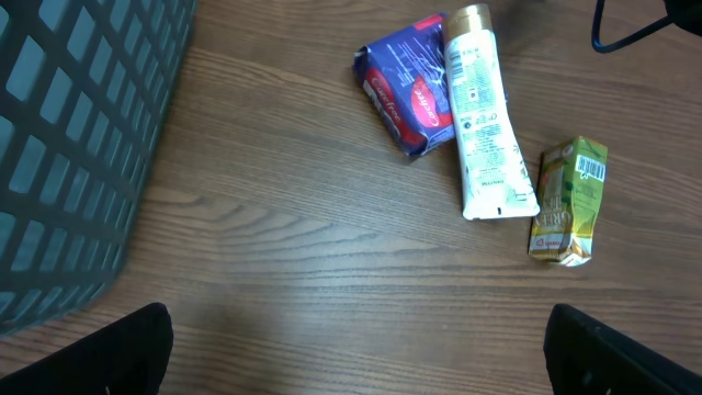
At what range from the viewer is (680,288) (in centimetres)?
42.7

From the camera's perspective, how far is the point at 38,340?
304mm

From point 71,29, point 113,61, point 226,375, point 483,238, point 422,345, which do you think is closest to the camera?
point 71,29

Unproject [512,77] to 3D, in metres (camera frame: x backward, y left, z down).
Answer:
(-0.458, -0.208, -0.156)

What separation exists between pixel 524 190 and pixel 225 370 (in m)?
0.33

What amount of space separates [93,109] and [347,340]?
0.28 meters

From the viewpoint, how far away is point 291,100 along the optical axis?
0.40 metres

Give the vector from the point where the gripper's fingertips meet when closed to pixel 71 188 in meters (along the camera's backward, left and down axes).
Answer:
(-0.106, 0.159, -0.039)

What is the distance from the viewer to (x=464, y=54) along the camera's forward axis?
0.34 meters

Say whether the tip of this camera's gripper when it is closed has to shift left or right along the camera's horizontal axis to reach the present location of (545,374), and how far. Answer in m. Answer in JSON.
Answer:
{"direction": "right", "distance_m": 0.048}

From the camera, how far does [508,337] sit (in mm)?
376

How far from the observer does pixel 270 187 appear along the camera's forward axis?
0.37 m

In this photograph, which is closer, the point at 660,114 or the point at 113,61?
the point at 113,61

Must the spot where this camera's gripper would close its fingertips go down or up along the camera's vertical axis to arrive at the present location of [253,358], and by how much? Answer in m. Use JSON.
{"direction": "down", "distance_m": 0.115}

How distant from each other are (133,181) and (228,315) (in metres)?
0.15

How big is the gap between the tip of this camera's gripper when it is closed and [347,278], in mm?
271

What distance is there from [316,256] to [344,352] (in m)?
0.10

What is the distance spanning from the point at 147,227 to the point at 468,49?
1.155 ft

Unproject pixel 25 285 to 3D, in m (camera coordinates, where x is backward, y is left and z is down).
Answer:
(-0.179, 0.166, 0.044)

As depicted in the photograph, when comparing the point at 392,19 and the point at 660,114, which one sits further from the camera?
the point at 660,114

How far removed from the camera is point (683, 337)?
41.2 centimetres

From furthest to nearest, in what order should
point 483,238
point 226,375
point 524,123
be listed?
point 524,123
point 483,238
point 226,375

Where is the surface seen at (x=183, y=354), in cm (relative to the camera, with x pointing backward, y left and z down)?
(-32.0, 15.3, 14.2)

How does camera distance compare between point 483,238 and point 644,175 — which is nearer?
point 483,238

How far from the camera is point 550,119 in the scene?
45.3cm

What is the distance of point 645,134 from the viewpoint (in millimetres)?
475

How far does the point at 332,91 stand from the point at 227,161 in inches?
5.59
